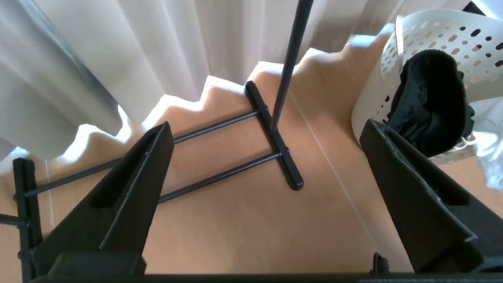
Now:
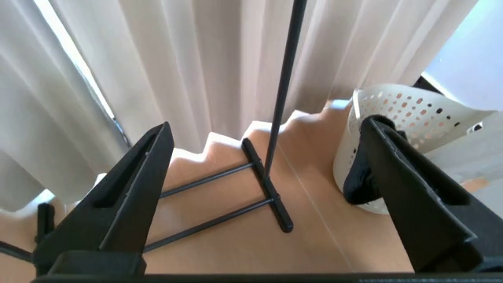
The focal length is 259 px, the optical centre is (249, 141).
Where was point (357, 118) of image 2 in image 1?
[399, 54]
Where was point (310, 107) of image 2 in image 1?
[329, 44]
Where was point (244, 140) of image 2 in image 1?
[248, 84]
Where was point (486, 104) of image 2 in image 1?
out of view
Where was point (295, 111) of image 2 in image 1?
[310, 49]
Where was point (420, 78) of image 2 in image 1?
[470, 3]
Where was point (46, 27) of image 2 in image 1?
out of view
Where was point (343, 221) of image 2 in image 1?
[360, 178]
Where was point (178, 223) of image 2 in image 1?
[173, 180]
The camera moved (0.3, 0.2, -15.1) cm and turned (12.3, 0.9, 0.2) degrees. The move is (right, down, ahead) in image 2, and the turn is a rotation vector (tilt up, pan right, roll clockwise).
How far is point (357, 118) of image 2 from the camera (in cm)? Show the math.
Same point in image 1: (399, 54)
Lens distortion: small
Corrected for the turn = (399, 54) rotated by (-12.3, -0.9, -0.2) degrees = (387, 113)
Parallax in x = 387 - 357 = 30 px
Pixels from centre = 387 - 249 = 138 px
Depth = (focal length · move right - pixels from centre · move ahead) / parallax = (259 · 0.3 - 138 · (-15.1)) / 30 = (77.7 - (-2083.8)) / 30 = 2161.5 / 30 = 72.0 cm
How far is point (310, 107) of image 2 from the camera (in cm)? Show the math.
Same point in image 1: (329, 44)
Lens distortion: small
Corrected for the turn = (329, 44) rotated by (-12.3, -0.9, -0.2) degrees = (320, 104)
Parallax in x = 320 - 310 = 10 px
Pixels from centre = 320 - 249 = 71 px
Depth = (focal length · move right - pixels from centre · move ahead) / parallax = (259 · 0.3 - 71 · (-15.1)) / 10 = (77.7 - (-1072.1)) / 10 = 1149.8 / 10 = 115.0 cm
